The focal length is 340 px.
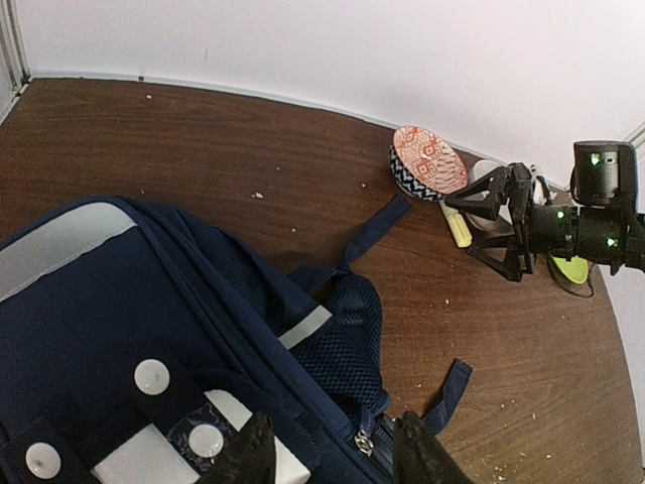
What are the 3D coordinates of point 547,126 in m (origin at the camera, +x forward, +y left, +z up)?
(0.553, -0.435, 0.252)

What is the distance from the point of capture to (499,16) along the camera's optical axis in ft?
1.19

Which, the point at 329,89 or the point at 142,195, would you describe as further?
the point at 329,89

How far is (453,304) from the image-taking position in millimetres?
394

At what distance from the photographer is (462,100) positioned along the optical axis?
50.6 cm

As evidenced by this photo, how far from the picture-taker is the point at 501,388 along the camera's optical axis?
0.36 metres

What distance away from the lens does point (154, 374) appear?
113mm

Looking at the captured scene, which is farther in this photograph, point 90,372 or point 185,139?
point 185,139

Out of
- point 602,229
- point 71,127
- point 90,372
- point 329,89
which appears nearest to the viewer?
point 90,372

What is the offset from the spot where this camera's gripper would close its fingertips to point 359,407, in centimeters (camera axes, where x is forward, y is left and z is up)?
(10.2, -1.7, -4.4)

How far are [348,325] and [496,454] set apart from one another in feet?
0.81

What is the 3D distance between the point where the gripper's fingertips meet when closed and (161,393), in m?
0.07

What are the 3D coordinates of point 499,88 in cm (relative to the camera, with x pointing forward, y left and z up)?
(48.1, -28.6, 27.8)

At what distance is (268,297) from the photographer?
0.701 ft

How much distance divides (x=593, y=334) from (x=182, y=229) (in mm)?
670

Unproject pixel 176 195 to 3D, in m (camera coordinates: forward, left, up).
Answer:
(0.328, 0.162, 0.060)

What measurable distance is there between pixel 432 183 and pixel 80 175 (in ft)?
1.48

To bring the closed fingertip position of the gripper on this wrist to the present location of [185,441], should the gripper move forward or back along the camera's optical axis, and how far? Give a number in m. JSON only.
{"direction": "forward", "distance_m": 0.018}

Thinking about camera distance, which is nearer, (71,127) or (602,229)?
(602,229)

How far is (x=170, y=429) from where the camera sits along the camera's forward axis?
0.363ft

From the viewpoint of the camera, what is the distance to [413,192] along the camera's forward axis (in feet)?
1.35

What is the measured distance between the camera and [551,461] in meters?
0.34

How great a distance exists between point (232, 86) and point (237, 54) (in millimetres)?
53

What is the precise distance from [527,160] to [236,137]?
608 millimetres

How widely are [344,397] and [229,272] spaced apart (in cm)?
10.9

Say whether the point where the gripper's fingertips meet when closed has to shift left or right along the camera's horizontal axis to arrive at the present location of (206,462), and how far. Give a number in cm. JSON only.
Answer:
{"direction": "left", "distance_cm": 5.1}

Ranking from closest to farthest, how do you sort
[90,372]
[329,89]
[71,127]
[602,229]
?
[90,372]
[602,229]
[71,127]
[329,89]
